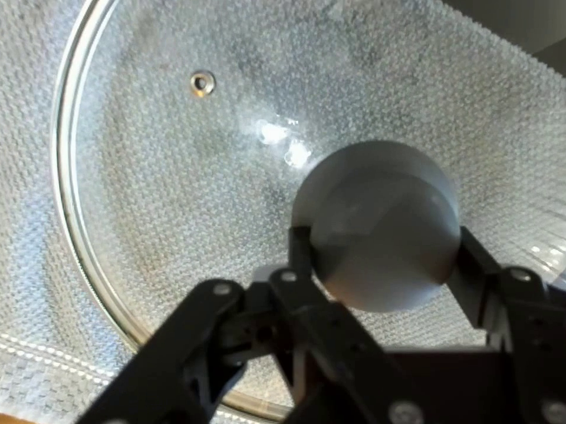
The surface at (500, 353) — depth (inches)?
It's 3.7 in away.

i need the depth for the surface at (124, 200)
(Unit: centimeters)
I'd estimate 23.9 cm.

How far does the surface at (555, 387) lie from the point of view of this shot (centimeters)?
Estimated at 7.3 cm.

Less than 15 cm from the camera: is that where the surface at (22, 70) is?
No

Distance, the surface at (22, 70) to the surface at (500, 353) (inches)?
Approximately 9.2 in.

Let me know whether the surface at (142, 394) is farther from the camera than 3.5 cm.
Yes

